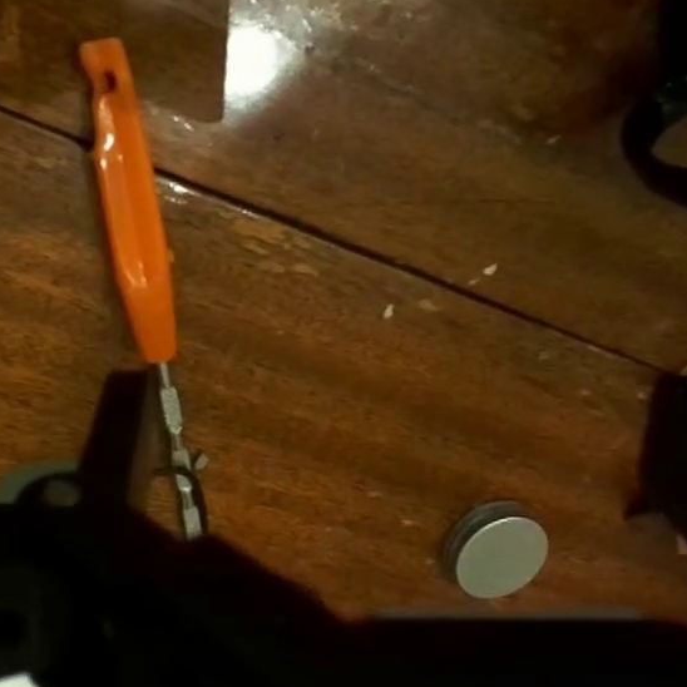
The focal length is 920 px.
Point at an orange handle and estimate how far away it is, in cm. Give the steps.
Position in the image: (122, 161)
Opposite edges: (100, 40), (160, 362)
Size in the image = √((160 − 100)² + (362 − 40)²) = 328 px
Physical size ≈ 10.2 cm
Distance from the camera = focal length × physical size / size in the image = 920 × 10.2 / 328 = 28.6 cm
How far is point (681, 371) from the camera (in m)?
0.373
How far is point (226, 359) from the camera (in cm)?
32.2
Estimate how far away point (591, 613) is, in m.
0.419
